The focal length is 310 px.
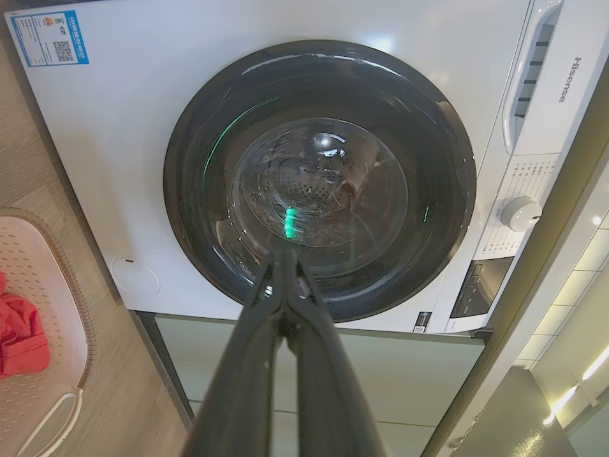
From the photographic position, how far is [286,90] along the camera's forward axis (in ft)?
1.335

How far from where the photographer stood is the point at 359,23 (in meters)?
0.370

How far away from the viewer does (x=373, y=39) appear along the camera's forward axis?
1.236 ft

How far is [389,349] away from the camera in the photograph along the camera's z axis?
2.414 feet

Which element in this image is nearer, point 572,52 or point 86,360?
point 572,52

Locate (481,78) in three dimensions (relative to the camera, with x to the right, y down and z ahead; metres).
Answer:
(0.223, -0.188, 0.391)

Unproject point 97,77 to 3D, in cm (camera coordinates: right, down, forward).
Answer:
(-30.6, -22.4, 43.7)

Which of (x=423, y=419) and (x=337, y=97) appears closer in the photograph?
(x=337, y=97)

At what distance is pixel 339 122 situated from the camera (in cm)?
44.4

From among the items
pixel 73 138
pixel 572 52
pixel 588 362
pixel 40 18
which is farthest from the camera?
pixel 588 362

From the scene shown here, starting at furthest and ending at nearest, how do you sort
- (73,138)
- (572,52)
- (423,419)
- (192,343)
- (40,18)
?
1. (423,419)
2. (192,343)
3. (73,138)
4. (40,18)
5. (572,52)

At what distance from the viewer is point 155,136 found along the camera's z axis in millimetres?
476

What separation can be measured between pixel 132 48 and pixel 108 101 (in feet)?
0.309

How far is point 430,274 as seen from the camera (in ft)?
1.766

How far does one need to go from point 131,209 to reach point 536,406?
1631 mm

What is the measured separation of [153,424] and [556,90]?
48.96 inches

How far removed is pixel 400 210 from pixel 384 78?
0.698ft

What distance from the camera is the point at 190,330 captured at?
2.554ft

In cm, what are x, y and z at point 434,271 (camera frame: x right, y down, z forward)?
(21.8, 7.2, 53.6)

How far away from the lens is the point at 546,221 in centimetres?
52.2

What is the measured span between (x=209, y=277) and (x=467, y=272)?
18.33 inches

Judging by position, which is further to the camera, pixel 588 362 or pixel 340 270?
pixel 588 362

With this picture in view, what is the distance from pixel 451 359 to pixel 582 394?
898mm
